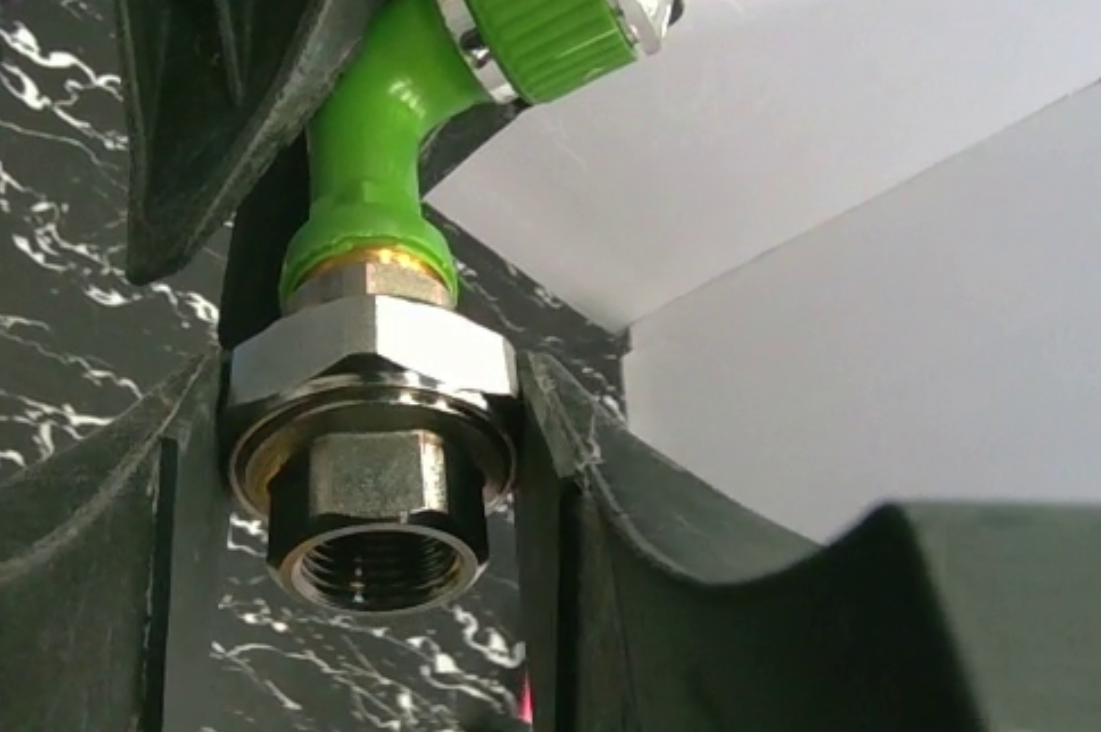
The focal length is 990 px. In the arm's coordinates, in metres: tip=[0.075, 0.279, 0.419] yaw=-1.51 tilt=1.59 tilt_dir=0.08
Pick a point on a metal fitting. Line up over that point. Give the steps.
Metal fitting: at (374, 383)
Spot straight below the gripper: (375, 372)
Offset right in the image ≈ -0.016 m
Offset up in the image ≈ -0.019 m
Image right, in the arm's axes = (cos(yaw), sin(yaw)) = (cos(-1.51), sin(-1.51)) = (0.061, -0.998)
Image up, in the arm's axes = (-sin(yaw), cos(yaw)) = (0.998, 0.061)
Move = offset right * image right + offset up * image up = -0.016 * (0.061, -0.998) + (-0.019) * (0.998, 0.061) = (-0.020, 0.015) m
Goal = tip + move = (0.075, 0.279) + (-0.020, 0.015) = (0.055, 0.294) m
Length of the move = sqrt((-0.020)^2 + 0.015^2) = 0.025 m
Lined up before moving (within 0.02 m)? 0.025 >= 0.02, so no
